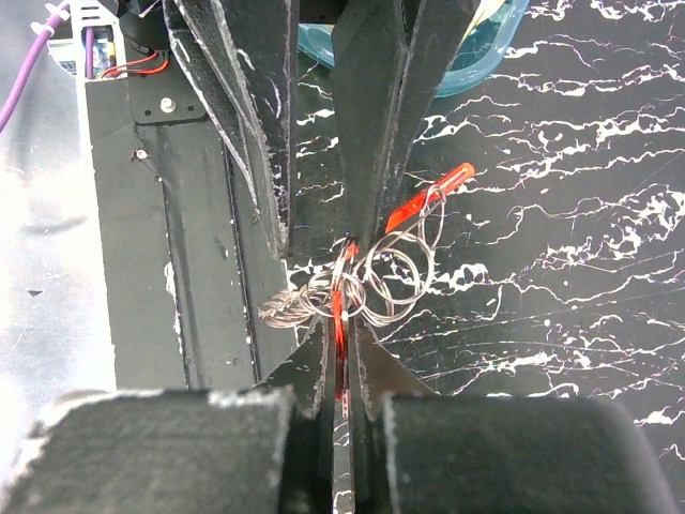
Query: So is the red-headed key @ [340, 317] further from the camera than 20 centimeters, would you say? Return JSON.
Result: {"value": false}
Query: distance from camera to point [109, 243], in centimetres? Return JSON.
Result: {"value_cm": 38.0}
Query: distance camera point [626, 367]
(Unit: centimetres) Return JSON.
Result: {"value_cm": 43.8}
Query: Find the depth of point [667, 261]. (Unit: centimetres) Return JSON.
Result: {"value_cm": 46.6}
